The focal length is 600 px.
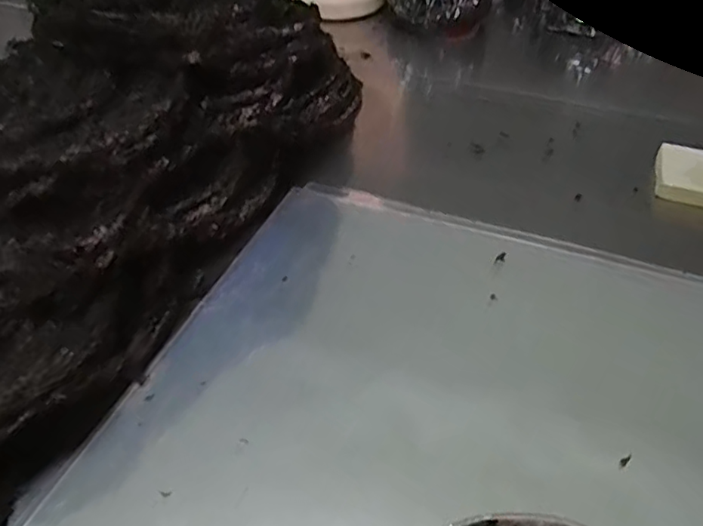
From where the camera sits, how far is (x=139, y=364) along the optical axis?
0.52m

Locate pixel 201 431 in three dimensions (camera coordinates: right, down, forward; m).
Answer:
(-0.116, 0.132, 0.472)

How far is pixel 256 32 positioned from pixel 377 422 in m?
0.39

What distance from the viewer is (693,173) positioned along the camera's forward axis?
0.69 m

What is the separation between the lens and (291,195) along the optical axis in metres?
0.70

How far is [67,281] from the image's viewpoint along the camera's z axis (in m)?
0.47

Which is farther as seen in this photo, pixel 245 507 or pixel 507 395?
pixel 507 395

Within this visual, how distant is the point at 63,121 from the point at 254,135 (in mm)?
220

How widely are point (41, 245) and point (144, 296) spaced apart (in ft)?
0.32

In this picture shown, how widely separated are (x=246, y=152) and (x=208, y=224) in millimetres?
92

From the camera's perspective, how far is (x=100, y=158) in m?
0.49

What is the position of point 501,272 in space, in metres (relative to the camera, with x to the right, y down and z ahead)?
(0.144, 0.010, 0.570)

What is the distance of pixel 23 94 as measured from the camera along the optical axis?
52.7cm

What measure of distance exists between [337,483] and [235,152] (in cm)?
36.2

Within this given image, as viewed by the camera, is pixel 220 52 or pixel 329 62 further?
pixel 329 62

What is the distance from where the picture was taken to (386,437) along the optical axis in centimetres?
46.8

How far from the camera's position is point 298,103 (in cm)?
72.5

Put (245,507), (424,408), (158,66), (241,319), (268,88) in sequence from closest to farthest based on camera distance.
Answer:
(245,507), (424,408), (158,66), (268,88), (241,319)

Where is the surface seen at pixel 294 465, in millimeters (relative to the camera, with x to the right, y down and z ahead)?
(-43, 154, 454)

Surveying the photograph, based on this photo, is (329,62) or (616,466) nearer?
(616,466)

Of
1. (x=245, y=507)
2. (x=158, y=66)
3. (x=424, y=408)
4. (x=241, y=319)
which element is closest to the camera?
(x=245, y=507)

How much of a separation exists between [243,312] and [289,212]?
0.13 m

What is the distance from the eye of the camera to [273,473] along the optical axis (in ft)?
1.47
